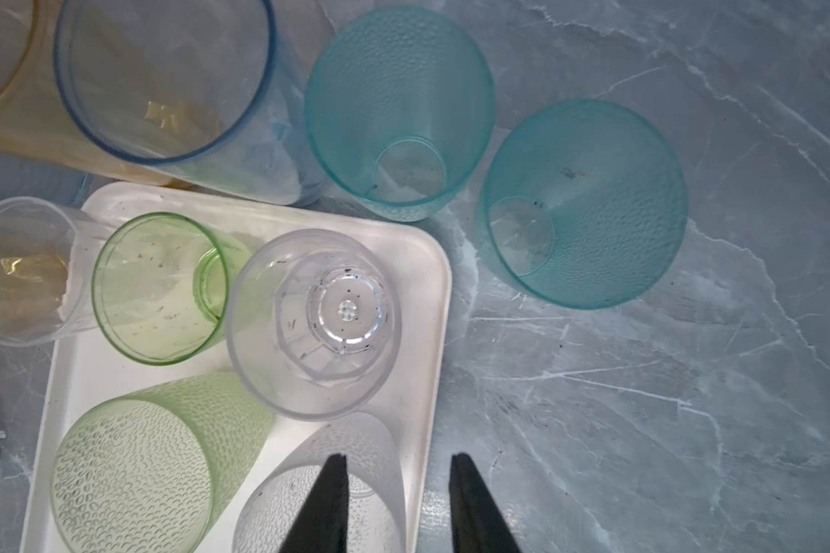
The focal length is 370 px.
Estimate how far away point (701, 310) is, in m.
0.254
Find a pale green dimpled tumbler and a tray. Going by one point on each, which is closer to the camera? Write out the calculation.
Pale green dimpled tumbler: pixel (157, 455), depth ≈ 16.7 cm
Tray: pixel (91, 374), depth ≈ 27.1 cm
Compare the depths: 16.7 < 27.1
Closer: pale green dimpled tumbler
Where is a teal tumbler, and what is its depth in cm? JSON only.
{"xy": [408, 155], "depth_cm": 27.0}
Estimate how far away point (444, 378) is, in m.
0.261
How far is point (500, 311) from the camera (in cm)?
26.1
